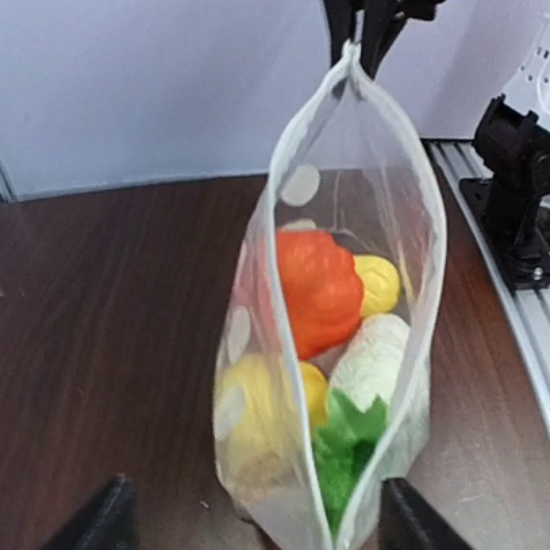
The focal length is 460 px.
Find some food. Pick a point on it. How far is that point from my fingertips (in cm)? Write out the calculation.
Where the fingertips would meet: at (258, 502), depth: about 9.3 cm
Food: at (320, 285), depth: about 24.9 cm
Forward = object depth - fingertip depth = 24.9 - 9.3 = 15.6 cm
Right of the fingertips: about 3.6 cm
Down from the fingertips: about -4.2 cm
Total distance = sqrt(forward^2 + right^2 + down^2) = sqrt(15.6^2 + 3.6^2 + (-4.2)^2) = 16.6 cm
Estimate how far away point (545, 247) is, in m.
0.444
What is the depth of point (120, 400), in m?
0.380
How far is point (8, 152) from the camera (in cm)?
68.4
